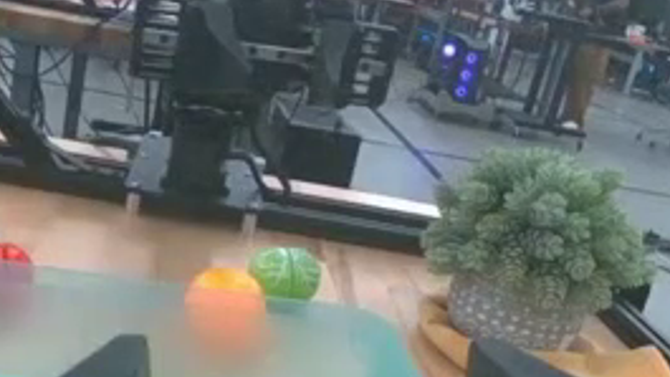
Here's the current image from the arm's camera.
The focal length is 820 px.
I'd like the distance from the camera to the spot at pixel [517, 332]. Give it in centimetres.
Approx. 56.0 cm
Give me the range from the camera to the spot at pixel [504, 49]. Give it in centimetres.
Approx. 467.5 cm
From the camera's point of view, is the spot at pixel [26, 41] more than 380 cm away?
No
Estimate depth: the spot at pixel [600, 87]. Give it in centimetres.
Approx. 472.0 cm
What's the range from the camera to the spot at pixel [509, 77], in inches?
Approx. 184.8 in
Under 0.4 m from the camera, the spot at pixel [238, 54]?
No
